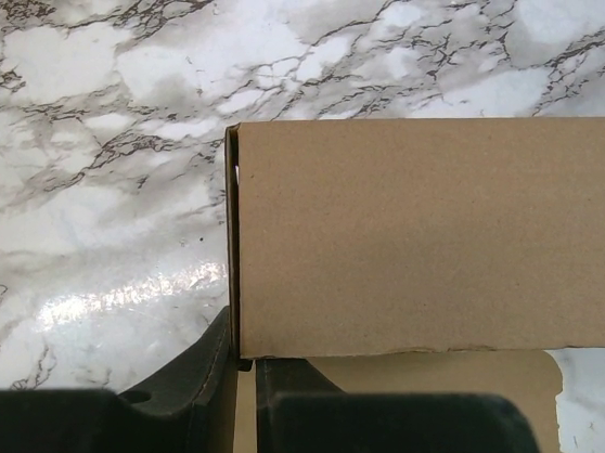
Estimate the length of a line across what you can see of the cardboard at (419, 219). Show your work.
Actual size ≈ 5.6 cm
Endpoints: (418, 120), (422, 350)
Size in the image = √((422 − 418)² + (350 − 120)²) = 230 px
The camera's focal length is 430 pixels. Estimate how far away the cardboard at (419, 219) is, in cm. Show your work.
Distance from the camera = focal length × actual size / size in the image = 430 × 5.6 / 230 = 10.5 cm
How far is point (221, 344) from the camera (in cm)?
10.8
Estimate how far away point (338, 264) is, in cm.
10.0
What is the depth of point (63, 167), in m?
0.21
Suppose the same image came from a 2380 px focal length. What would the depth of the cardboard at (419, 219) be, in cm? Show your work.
Distance from the camera = focal length × actual size / size in the image = 2380 × 5.6 / 230 = 57.9 cm
